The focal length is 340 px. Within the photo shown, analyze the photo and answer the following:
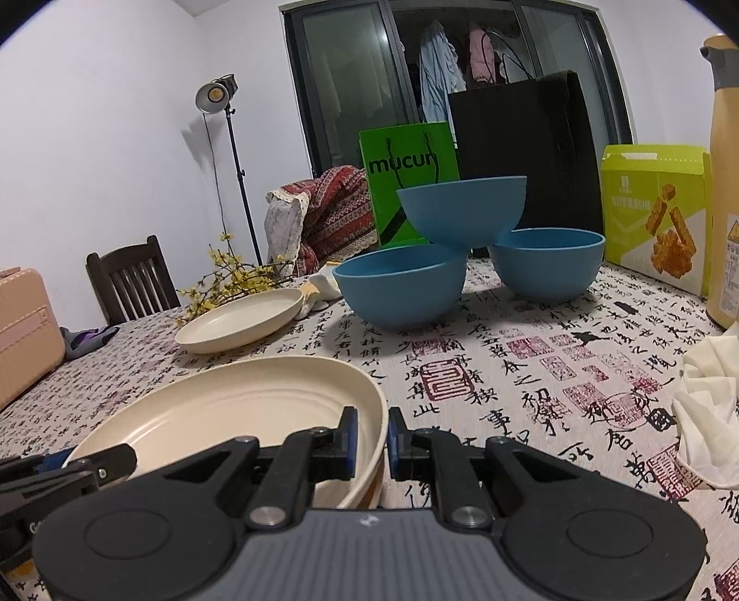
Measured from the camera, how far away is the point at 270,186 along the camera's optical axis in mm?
1802

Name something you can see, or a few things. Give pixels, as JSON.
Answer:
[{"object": "white cloth", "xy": [711, 426]}]

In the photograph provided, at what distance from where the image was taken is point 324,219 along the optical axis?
116.1 cm

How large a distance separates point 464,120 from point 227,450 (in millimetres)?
654

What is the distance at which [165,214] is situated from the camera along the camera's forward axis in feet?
4.313

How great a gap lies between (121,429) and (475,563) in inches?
8.87

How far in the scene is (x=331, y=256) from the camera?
119.6 centimetres

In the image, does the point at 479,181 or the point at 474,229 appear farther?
the point at 474,229

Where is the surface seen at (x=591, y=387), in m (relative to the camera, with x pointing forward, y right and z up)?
(0.209, 0.160, -0.039)

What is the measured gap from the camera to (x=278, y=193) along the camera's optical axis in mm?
1216

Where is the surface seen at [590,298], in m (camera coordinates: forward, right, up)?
(0.354, 0.266, 0.042)

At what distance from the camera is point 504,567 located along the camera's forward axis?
4.1 centimetres

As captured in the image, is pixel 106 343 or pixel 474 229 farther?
pixel 106 343

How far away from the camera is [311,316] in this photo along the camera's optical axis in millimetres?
478

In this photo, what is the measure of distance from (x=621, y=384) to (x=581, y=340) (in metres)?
0.077

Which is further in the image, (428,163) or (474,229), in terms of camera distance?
(428,163)

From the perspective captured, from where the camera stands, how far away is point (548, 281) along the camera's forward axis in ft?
1.067

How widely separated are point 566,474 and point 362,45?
246.9cm
